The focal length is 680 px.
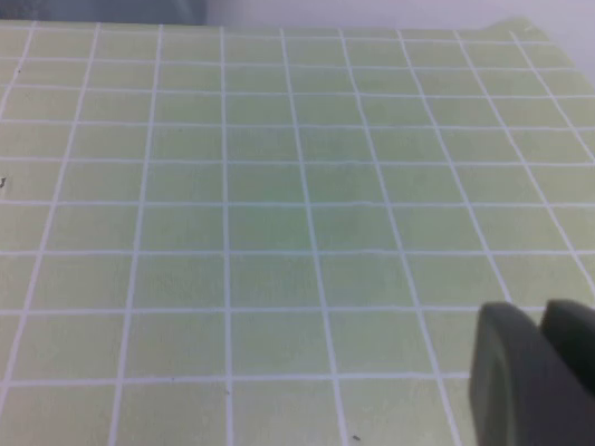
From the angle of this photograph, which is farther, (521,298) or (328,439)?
(521,298)

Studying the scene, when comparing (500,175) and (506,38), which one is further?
(506,38)

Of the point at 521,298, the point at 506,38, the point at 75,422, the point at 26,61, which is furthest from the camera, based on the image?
the point at 506,38

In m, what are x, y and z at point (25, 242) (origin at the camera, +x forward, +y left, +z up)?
(0.370, 0.150, -0.011)

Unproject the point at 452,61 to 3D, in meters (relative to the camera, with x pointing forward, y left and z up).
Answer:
(0.617, -0.139, 0.145)

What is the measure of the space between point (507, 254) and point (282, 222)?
0.449 feet

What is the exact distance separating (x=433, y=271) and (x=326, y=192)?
3.61 inches

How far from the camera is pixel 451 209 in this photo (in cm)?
44.4

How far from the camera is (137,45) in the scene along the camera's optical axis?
57.3cm

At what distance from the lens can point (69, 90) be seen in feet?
1.659

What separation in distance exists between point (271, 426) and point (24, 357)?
0.118m

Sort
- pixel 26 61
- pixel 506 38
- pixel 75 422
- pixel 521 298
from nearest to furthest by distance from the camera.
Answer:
pixel 75 422
pixel 521 298
pixel 26 61
pixel 506 38

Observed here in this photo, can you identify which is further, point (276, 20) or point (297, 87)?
point (276, 20)

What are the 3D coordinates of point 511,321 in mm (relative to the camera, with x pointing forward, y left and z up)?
(107, -33, -15)

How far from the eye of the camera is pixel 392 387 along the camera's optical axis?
32.3 cm

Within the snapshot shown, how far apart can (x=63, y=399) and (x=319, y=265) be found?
15.7 cm

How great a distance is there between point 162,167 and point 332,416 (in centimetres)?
21.3

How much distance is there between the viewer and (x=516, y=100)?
575 millimetres

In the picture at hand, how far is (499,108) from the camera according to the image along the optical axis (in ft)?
1.839

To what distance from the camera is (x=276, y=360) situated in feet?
1.072

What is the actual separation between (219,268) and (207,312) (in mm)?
35

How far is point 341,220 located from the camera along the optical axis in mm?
422

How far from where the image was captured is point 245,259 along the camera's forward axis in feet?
1.257
